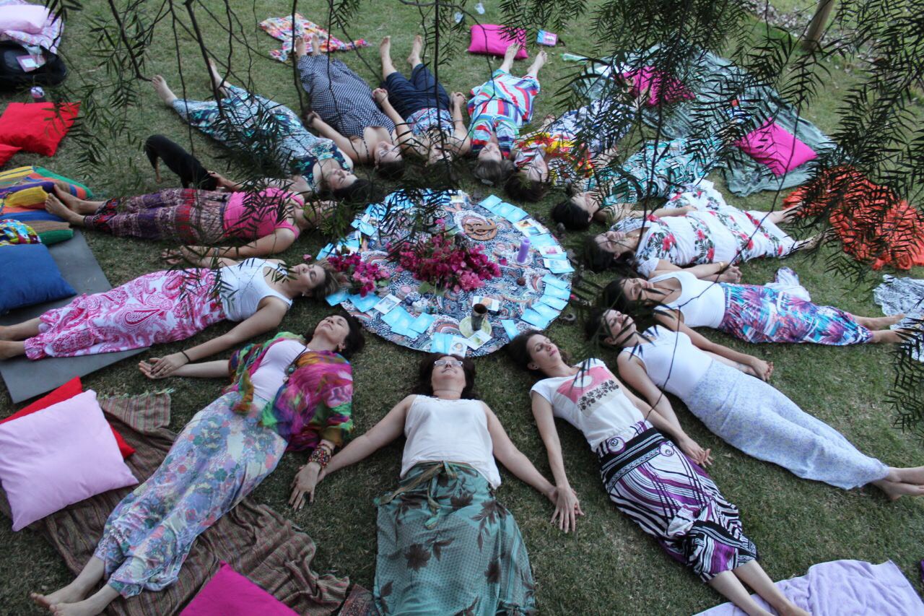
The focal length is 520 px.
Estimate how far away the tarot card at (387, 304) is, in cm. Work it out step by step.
Edges: (377, 311), (396, 296)
True size ≈ 18.2 cm
Size in pixels = √((396 − 377)² + (311 − 296)²) = 24 px
Distance from the camera = focal length × true size / size in pixels = 520 × 18.2 / 24 = 394.3 cm
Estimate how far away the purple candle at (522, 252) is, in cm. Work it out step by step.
Edges: (526, 238), (521, 264)
True size ≈ 23.0 cm
Size in pixels = √((526 − 521)² + (264 − 238)²) = 26 px
Distance from the camera = focal length × true size / size in pixels = 520 × 23.0 / 26 = 460.0 cm
